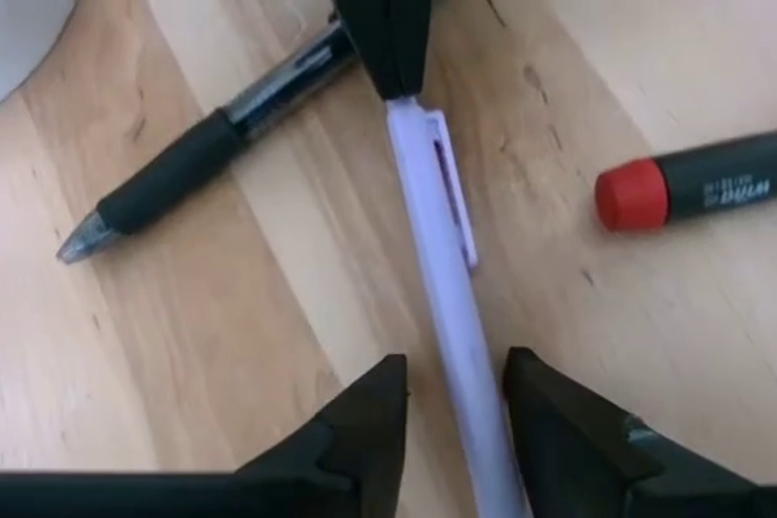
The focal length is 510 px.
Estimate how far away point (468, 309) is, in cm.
9.3
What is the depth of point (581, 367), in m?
0.096
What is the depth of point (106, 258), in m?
0.116
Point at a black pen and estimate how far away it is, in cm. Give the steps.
Position in the image: (188, 164)
Edge pixels: (190, 130), (223, 170)
Size in the image = √((223 − 190)² + (170 − 130)²) = 52 px
True size ≈ 1.1 cm
Distance from the camera = focal length × true size / size in the image = 510 × 1.1 / 52 = 10.8 cm
